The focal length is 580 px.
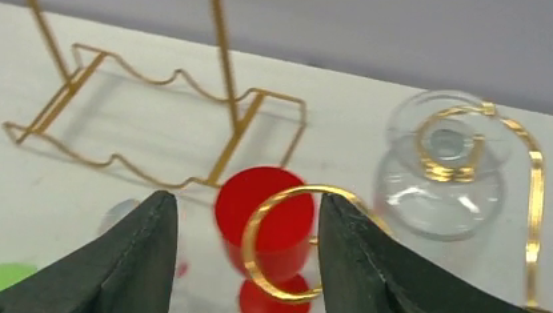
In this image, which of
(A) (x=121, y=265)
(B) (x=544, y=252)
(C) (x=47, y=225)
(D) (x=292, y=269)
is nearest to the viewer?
(A) (x=121, y=265)

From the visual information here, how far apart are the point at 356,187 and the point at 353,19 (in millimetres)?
212

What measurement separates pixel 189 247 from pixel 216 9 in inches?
10.33

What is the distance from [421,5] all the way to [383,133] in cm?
15.9

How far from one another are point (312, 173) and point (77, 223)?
278 millimetres

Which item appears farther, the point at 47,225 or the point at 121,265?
the point at 47,225

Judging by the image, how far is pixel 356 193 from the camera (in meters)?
0.668

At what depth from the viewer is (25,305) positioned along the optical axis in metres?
0.074

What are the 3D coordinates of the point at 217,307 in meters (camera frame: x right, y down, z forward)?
(-0.060, 0.153, 0.596)

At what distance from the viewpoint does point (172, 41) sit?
841 mm

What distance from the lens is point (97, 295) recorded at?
8.0 centimetres

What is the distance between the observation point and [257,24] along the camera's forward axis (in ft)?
2.563

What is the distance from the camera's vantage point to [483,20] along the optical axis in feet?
2.158

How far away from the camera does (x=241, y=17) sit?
30.80 inches

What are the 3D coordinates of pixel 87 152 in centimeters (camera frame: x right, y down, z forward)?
(-24.0, -0.5, 72.7)

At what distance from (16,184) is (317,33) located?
42.7 cm

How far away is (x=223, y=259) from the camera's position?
62.8cm

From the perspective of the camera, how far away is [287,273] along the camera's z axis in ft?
1.577

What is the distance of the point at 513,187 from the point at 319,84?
27.2 centimetres

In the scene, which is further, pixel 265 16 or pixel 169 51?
pixel 169 51

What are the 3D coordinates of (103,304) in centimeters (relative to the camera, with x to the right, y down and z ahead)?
(-2.3, 2.0, 7.8)

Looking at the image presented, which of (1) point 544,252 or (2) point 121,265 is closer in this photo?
(2) point 121,265

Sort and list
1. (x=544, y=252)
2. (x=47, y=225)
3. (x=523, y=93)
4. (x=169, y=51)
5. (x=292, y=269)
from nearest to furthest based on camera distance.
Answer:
(x=292, y=269)
(x=544, y=252)
(x=47, y=225)
(x=523, y=93)
(x=169, y=51)
